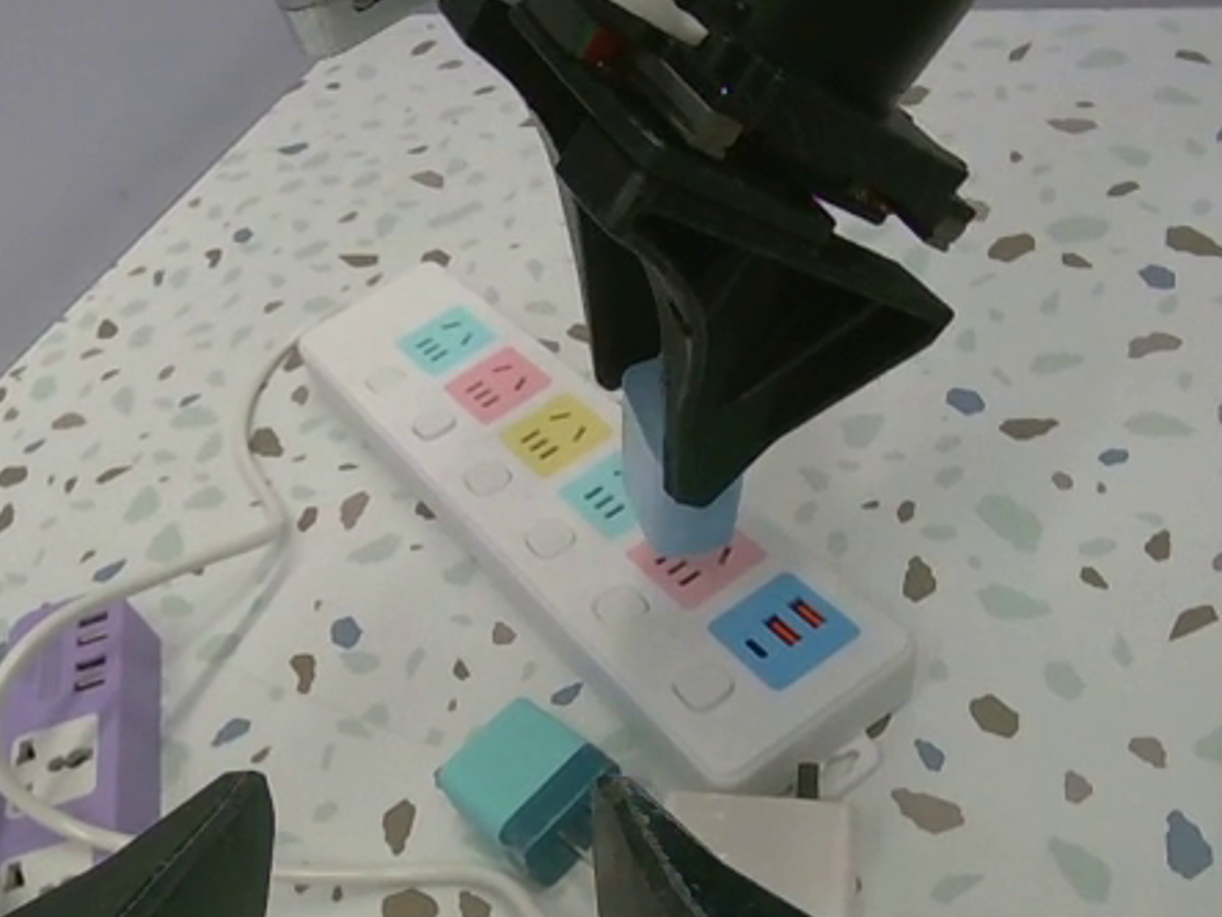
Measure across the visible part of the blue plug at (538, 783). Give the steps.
True size ≈ 4.1 cm
Endpoints: (485, 837), (582, 740)
Size in the image = √((582 − 485)² + (837 − 740)²) = 137 px
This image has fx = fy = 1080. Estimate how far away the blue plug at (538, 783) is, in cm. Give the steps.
Depth = focal length × true size / size in the image = 1080 × 4.1 / 137 = 32.3 cm
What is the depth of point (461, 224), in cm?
56.8
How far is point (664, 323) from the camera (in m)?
0.236
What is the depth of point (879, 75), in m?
0.199
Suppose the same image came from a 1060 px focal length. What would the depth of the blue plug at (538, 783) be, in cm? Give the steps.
Depth = focal length × true size / size in the image = 1060 × 4.1 / 137 = 31.7 cm
